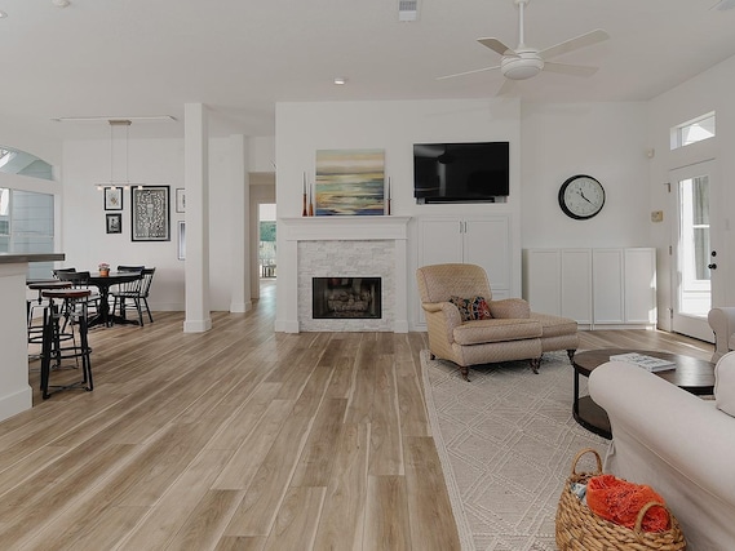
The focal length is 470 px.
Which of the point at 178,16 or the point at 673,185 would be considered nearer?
the point at 178,16

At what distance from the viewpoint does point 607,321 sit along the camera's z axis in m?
6.25

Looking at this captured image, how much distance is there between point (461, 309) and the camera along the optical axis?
14.4ft

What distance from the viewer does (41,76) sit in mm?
5226

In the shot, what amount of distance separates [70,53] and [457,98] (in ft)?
14.5

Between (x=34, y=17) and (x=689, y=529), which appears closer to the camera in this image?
(x=689, y=529)

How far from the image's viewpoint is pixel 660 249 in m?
6.24

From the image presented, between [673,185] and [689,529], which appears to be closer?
[689,529]

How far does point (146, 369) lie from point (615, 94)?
6381 millimetres

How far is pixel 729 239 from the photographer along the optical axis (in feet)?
16.7

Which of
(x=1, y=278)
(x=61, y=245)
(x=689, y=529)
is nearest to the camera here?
(x=689, y=529)

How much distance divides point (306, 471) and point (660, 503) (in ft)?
4.80

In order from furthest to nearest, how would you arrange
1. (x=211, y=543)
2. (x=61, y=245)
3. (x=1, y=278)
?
(x=61, y=245), (x=1, y=278), (x=211, y=543)

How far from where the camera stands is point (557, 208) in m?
6.53

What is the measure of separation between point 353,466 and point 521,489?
776 millimetres

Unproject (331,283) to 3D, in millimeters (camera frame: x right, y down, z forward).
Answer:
(-488, 104, 6310)

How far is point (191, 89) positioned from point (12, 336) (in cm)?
380

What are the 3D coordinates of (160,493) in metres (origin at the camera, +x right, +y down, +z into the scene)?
(-0.91, 0.96, 2.04)

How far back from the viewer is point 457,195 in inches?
243

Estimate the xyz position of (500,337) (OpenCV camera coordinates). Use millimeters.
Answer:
(1094, 512, 3948)

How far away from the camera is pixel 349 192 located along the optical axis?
6202 mm

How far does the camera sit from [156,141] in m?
8.11

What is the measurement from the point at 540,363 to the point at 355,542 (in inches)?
124
